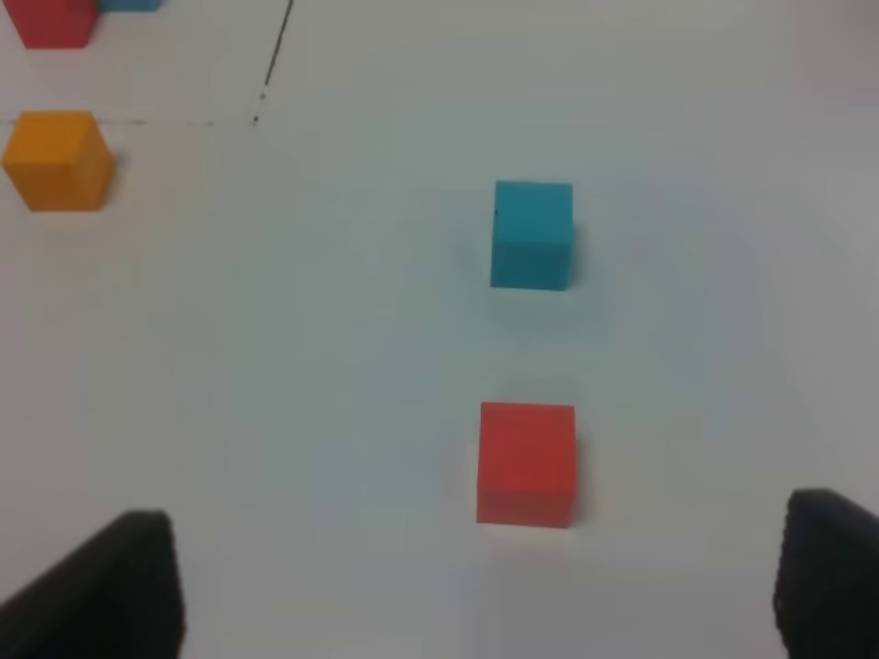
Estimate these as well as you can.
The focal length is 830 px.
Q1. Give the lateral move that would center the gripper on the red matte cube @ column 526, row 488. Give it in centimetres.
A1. Right: 4 centimetres

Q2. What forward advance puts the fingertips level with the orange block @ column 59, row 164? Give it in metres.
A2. 0.35 metres

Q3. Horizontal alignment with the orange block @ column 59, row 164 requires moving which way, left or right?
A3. Left

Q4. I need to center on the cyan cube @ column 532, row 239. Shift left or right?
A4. Right

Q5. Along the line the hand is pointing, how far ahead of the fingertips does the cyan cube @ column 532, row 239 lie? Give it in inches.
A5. 12 inches

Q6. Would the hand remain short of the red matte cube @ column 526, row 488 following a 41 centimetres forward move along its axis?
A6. Nope

